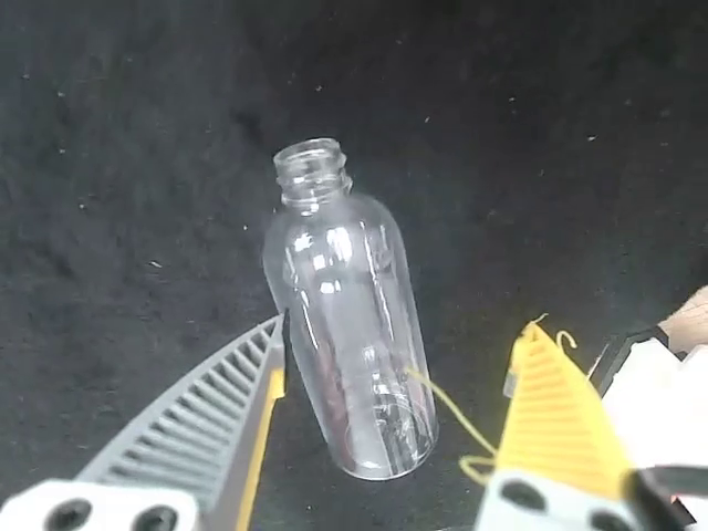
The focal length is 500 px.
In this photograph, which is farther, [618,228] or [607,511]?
[618,228]

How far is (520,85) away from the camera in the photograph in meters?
0.15

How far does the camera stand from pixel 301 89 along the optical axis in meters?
0.15

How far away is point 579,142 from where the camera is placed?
162 mm

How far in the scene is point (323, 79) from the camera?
148mm

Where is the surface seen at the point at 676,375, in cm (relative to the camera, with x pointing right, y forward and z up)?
(13.9, 21.0, -4.9)

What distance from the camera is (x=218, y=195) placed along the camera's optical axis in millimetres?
161

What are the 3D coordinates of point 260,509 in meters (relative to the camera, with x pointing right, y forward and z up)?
(-0.037, 0.229, -0.113)

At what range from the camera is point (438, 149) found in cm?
16.1

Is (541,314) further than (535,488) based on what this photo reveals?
Yes

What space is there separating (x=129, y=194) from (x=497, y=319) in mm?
136

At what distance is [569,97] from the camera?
15.7 centimetres

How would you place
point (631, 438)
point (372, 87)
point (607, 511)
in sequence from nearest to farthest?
point (607, 511) < point (372, 87) < point (631, 438)

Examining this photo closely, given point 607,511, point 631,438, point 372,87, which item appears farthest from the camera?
point 631,438

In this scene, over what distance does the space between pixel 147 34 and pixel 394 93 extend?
7.2 cm

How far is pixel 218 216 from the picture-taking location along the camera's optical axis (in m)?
0.16

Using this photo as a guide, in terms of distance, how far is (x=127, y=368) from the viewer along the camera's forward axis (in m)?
0.19

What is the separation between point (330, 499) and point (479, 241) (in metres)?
0.14

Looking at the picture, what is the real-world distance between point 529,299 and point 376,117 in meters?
0.09

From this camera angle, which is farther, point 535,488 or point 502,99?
point 502,99

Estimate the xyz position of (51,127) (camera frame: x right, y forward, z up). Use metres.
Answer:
(-0.085, 0.149, 0.039)

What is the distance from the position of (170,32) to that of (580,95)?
0.12 m

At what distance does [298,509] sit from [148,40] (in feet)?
0.65
